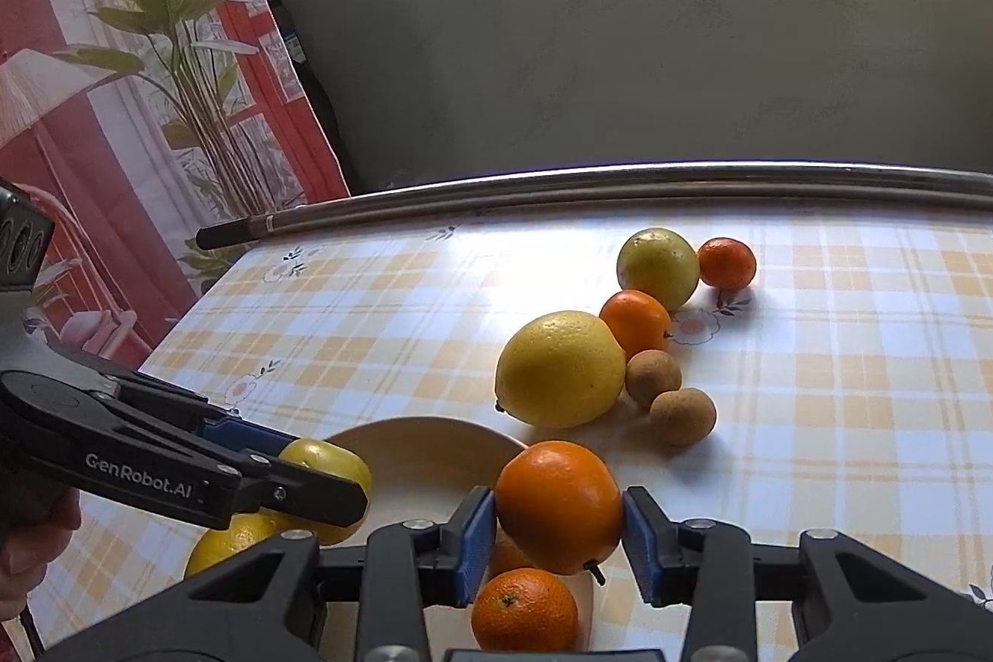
From the image, the width of the yellow-green round fruit at (560, 372) is estimated at 2.3 in.
The yellow-green round fruit at (560, 372) has a depth from the camera of 9.6 in.
The orange at (523, 609) lies at roughly 6.9 in from the camera.
